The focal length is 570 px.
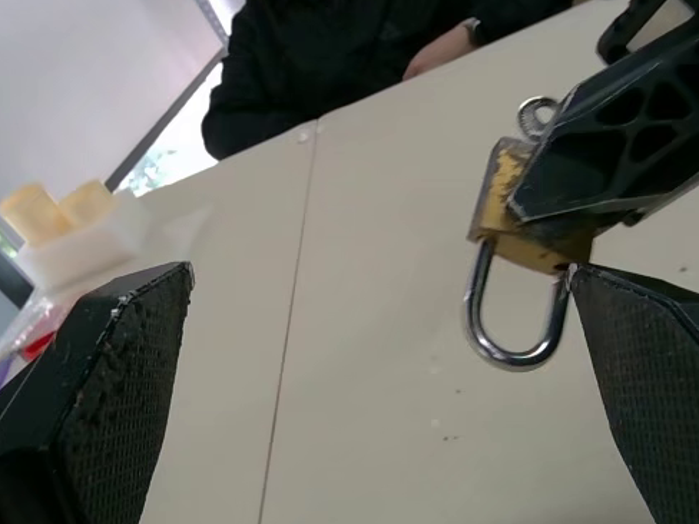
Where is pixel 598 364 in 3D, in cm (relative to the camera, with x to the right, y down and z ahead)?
(4.3, 1.8, 9.9)

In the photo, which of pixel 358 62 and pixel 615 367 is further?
pixel 358 62

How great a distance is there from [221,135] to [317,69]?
0.219 metres

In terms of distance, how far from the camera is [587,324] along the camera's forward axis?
0.103 meters

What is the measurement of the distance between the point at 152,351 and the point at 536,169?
0.234 ft

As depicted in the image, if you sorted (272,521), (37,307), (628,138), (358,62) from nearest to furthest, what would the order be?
(628,138), (272,521), (37,307), (358,62)

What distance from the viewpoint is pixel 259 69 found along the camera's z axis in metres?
0.997

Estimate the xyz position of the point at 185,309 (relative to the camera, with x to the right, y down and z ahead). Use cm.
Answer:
(-3.0, 0.9, 10.1)

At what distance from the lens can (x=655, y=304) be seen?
0.078 meters

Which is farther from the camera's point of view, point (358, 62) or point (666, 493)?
point (358, 62)

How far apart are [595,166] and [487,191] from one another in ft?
0.063

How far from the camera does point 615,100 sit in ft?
0.330

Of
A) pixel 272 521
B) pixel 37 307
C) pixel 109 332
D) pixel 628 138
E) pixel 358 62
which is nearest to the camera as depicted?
pixel 109 332

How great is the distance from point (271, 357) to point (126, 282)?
1.006 ft

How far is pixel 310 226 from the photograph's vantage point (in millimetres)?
503

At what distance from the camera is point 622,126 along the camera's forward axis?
0.100m

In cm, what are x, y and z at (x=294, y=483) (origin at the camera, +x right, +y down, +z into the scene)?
(-2.9, 11.5, 29.7)

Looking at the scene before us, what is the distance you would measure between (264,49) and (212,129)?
17.7 centimetres

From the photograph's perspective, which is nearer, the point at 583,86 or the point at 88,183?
the point at 583,86

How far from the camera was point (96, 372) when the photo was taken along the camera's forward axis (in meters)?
0.064

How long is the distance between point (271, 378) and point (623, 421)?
29.6cm

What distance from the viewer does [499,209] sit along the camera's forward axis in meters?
0.104

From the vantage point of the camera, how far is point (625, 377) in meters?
0.088
